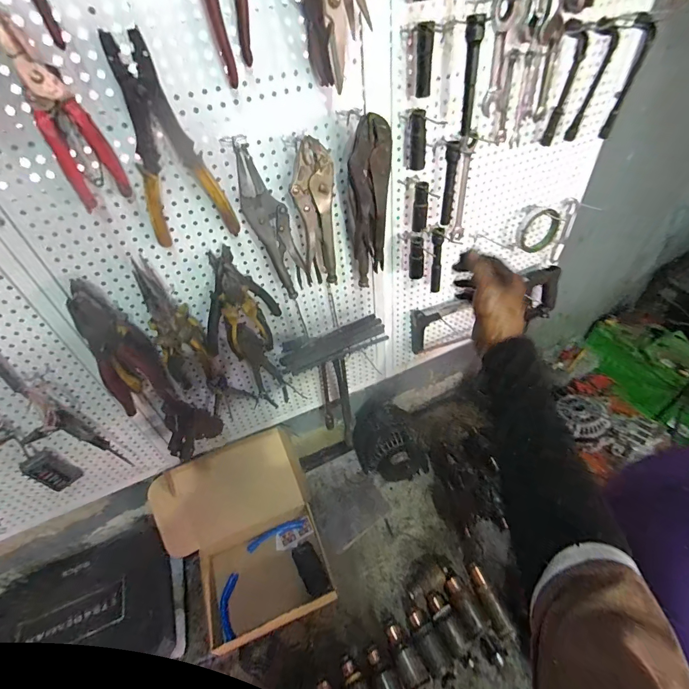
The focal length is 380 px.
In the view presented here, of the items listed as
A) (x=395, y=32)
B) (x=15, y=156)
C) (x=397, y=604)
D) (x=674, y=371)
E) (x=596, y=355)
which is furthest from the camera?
(x=596, y=355)

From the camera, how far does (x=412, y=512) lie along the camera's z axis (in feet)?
3.243

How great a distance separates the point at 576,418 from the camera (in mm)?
1086

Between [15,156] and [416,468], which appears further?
[416,468]

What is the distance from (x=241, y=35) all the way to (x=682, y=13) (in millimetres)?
1107

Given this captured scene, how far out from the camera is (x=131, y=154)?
44.9 centimetres

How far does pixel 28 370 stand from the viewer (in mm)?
565

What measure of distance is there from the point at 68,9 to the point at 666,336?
169.1 centimetres

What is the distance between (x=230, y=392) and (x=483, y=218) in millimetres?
614

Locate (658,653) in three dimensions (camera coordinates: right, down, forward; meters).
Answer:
(0.203, 0.200, 0.247)

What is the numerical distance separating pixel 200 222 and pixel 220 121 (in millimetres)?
131

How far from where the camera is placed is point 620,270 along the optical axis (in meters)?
1.214

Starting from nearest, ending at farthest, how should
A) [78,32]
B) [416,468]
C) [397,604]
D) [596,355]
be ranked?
[78,32]
[397,604]
[416,468]
[596,355]

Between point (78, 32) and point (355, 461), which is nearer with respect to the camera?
point (78, 32)

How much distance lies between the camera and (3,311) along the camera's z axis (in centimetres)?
50.6

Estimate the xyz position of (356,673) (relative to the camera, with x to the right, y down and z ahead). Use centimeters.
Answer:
(2.4, 64.2, 74.4)

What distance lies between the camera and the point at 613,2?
59.2cm

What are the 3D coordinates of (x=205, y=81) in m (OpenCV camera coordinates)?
(-0.160, -0.302, 0.438)

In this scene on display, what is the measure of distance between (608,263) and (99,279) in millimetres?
1375

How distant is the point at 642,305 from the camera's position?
4.613 feet

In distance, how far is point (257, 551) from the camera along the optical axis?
934 mm

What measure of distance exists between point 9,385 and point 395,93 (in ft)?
2.320

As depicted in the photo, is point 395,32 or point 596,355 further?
point 596,355
